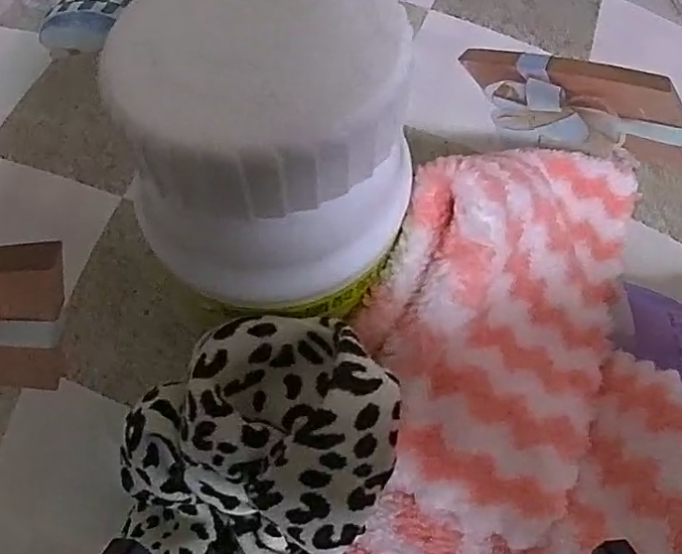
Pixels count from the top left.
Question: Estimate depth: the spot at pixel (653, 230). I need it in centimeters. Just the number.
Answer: 19.5

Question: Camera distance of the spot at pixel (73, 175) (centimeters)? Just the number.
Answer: 19.7

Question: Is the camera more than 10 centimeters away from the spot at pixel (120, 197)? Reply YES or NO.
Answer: YES.

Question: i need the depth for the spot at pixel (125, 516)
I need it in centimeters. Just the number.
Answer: 15.4

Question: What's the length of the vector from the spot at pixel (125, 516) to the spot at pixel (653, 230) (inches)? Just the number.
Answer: 7.7

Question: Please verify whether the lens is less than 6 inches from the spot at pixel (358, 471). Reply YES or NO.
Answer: YES.

